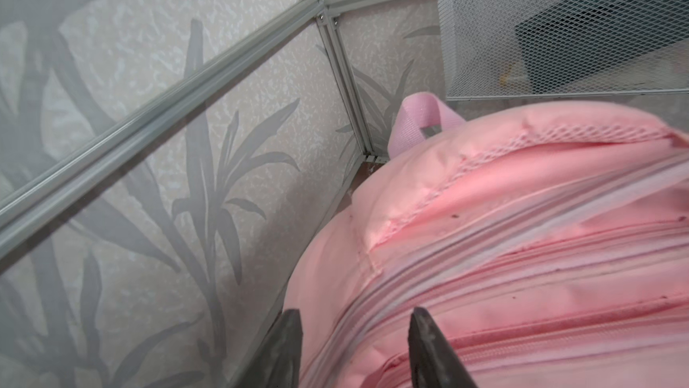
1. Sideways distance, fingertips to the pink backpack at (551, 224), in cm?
Right by 8.5 centimeters
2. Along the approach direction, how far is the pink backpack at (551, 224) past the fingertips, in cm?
3.1 centimeters
